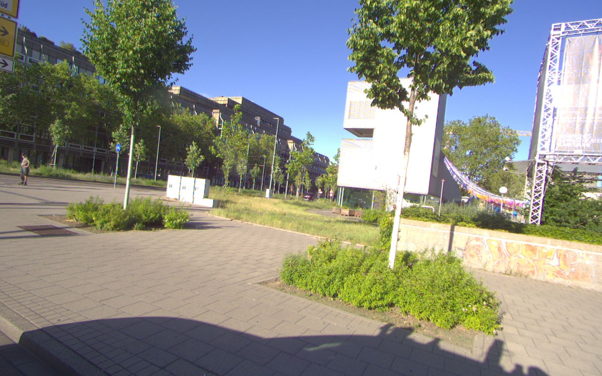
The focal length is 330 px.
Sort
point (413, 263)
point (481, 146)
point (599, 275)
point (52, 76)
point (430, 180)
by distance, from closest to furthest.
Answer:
point (413, 263) < point (599, 275) < point (430, 180) < point (52, 76) < point (481, 146)

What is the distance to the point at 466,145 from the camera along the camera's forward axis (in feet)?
216

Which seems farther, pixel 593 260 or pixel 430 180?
pixel 430 180

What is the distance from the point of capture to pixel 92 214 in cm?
771

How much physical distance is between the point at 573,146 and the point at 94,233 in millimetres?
15644

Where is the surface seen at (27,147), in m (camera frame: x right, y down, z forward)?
(-45.70, -6.55, 56.72)

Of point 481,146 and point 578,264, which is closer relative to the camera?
point 578,264

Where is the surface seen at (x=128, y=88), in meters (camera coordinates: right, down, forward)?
(-4.44, -2.45, 8.70)

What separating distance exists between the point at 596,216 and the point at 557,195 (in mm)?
1736

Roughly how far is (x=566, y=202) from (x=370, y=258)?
12.1 metres

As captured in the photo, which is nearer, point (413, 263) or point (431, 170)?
point (413, 263)

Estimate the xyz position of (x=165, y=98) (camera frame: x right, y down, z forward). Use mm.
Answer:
(-3661, -2322, 9135)

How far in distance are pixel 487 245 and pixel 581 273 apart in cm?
181

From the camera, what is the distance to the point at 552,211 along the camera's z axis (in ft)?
44.6

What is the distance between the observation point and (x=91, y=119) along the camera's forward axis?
57755 mm

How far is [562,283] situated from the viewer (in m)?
7.06

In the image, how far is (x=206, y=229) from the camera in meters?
9.11

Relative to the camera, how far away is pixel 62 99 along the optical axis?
51.5 meters

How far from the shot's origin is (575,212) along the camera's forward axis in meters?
13.2

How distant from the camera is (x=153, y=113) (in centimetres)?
913

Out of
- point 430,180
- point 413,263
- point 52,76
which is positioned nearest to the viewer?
point 413,263

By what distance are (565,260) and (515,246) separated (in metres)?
0.93

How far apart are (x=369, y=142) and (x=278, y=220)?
24410 millimetres
